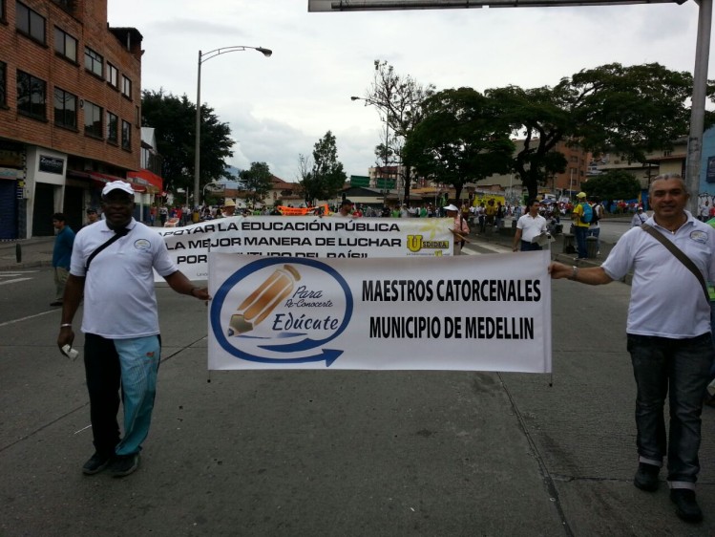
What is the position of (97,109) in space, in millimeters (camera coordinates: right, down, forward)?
(-14584, -8927, 33219)

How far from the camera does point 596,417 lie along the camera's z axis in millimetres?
4801

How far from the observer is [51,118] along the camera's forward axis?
27.2 meters

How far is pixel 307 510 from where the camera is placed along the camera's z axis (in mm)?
3312

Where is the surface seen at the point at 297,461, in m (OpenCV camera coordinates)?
(-0.40, 1.28, 3.92)

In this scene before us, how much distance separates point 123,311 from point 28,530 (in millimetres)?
1249

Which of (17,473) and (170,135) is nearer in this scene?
(17,473)

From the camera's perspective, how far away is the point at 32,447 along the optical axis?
4133mm

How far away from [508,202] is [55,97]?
130ft

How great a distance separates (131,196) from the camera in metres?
3.68

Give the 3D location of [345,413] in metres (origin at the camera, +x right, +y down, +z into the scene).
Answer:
(-0.10, 1.19, 4.88)

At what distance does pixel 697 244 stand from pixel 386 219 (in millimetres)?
7742

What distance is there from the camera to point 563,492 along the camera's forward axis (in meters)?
3.52

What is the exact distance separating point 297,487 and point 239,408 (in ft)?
5.05

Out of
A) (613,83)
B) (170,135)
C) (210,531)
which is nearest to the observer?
(210,531)

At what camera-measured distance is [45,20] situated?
26469 mm

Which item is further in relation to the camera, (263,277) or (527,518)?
(263,277)

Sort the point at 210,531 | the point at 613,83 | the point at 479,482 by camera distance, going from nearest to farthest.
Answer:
the point at 210,531 < the point at 479,482 < the point at 613,83

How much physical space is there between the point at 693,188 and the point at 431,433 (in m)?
9.30

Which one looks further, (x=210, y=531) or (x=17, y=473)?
(x=17, y=473)

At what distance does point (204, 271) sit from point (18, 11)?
2202 cm

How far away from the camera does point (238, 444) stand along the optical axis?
4.21m

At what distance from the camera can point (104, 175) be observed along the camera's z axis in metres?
35.0
